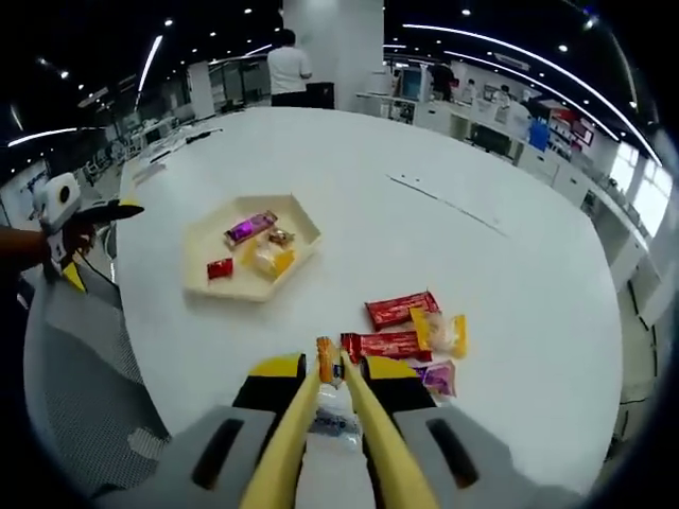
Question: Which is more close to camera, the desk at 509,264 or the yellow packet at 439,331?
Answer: yellow packet

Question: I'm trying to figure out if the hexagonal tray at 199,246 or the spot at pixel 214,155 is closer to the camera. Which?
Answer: hexagonal tray at 199,246

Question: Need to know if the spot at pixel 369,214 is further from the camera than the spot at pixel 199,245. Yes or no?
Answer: Yes.

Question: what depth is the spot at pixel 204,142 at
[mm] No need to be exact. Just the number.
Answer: 799

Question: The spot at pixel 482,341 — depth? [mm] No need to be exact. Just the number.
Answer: 211

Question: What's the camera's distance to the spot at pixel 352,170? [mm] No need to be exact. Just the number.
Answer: 497

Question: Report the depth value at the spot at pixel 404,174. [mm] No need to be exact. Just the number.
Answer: 489

